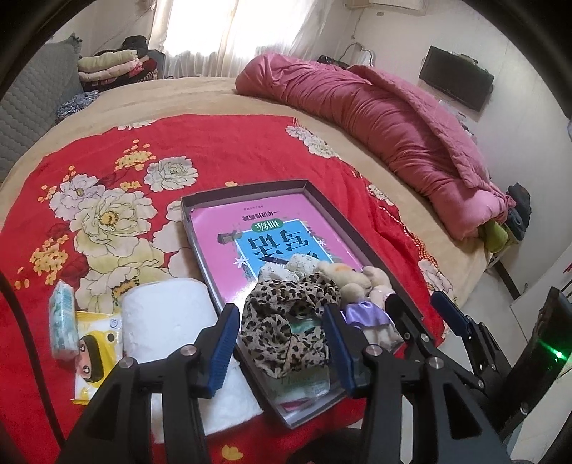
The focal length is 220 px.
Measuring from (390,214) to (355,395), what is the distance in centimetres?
44.7

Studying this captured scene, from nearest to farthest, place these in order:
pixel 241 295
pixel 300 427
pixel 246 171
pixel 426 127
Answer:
pixel 300 427 → pixel 241 295 → pixel 246 171 → pixel 426 127

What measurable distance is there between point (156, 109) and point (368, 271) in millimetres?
858

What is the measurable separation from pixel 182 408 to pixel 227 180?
393mm

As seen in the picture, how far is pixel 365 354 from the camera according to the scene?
74 mm

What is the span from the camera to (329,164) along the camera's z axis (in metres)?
0.514

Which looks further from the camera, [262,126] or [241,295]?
[262,126]

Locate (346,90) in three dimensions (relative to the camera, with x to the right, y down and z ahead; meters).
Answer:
(0.257, -0.639, 0.684)

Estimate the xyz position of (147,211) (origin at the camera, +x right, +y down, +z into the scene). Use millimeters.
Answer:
(-210, -59, 291)

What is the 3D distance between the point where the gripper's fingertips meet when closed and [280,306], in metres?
0.036

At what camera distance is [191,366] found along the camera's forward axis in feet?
0.227

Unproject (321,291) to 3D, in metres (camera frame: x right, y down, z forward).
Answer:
(0.032, 0.036, 0.181)

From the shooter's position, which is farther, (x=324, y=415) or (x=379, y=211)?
(x=379, y=211)

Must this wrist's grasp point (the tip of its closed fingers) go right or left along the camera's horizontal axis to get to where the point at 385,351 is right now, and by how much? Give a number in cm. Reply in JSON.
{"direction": "right", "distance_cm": 4.2}

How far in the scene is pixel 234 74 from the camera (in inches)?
79.73

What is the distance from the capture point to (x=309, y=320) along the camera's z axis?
0.175m

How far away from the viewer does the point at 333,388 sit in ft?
0.590

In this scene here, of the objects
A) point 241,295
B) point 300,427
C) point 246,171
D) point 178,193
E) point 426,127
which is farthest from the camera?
point 426,127

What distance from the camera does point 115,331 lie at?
0.165 meters

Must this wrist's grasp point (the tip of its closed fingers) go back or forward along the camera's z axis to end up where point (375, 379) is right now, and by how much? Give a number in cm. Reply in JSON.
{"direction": "back", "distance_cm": 7.0}

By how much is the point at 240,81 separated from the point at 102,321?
116.3 cm

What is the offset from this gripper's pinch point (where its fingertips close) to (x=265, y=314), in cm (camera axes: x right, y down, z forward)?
(-1.3, 1.6, 3.5)

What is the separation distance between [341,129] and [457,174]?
535 mm

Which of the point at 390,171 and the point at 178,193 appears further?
the point at 390,171

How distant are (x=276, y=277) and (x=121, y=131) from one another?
2.002 ft

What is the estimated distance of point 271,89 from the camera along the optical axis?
832 mm

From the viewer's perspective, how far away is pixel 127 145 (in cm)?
38.9
